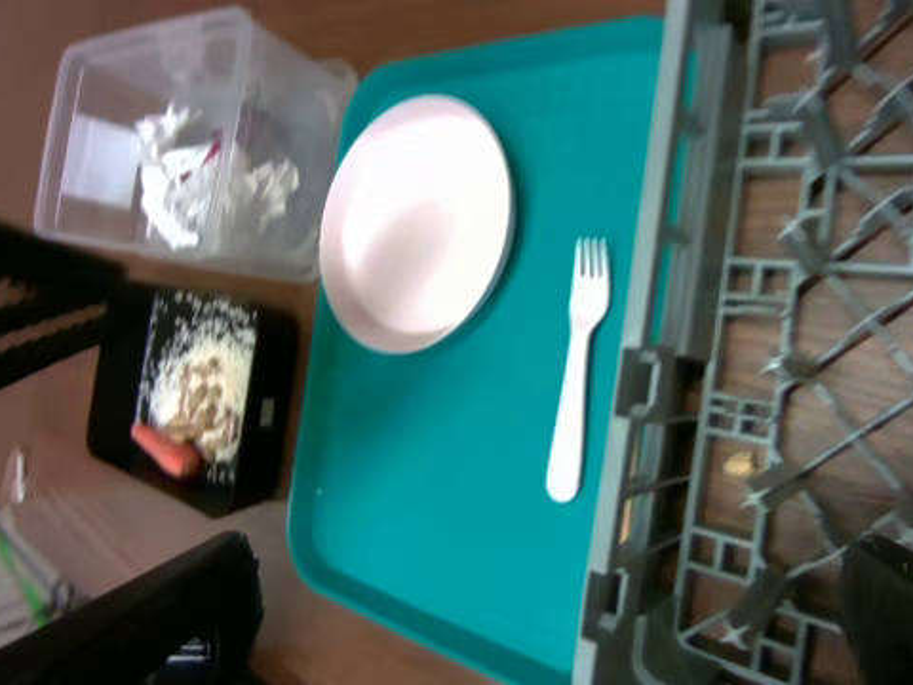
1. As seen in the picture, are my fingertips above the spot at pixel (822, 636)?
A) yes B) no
A
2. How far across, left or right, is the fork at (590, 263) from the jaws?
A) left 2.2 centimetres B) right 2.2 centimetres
B
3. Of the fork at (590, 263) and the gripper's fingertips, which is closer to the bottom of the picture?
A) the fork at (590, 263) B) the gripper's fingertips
B
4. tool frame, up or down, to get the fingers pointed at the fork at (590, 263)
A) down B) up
A
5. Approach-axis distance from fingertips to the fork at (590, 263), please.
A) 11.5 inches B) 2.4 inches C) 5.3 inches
A
